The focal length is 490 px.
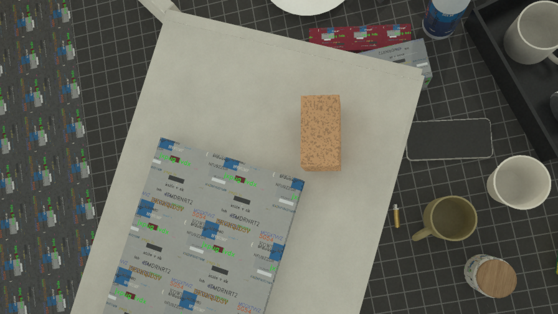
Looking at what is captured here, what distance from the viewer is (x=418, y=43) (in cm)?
89.0

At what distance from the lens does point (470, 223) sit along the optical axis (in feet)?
2.85

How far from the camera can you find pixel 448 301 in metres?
0.91

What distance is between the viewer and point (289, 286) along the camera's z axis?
0.44 meters

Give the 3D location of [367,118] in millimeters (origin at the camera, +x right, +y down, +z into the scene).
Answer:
(81, -36, 452)

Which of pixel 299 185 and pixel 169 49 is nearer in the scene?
pixel 299 185

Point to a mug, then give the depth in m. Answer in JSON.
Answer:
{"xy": [448, 219], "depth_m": 0.924}

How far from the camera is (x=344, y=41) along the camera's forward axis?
0.96 meters

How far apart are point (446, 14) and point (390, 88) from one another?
0.48m

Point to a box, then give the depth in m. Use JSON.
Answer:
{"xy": [321, 133], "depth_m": 0.412}

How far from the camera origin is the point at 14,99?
82.90 inches

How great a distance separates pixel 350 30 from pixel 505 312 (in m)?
0.59

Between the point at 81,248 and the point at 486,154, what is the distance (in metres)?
1.62

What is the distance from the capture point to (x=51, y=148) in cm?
205.3

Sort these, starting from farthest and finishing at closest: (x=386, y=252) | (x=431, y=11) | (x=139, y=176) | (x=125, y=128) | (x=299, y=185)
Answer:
(x=125, y=128) > (x=386, y=252) > (x=431, y=11) > (x=139, y=176) > (x=299, y=185)

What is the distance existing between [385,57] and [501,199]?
0.31m

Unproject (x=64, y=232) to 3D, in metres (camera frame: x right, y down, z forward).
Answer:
(-0.867, 0.303, 2.000)

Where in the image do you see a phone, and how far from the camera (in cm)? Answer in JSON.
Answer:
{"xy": [449, 139], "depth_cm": 93.6}

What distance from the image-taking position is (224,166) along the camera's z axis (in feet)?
1.48

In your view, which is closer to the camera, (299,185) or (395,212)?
(299,185)

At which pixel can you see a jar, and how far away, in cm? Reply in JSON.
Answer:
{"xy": [490, 276], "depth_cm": 81.3}
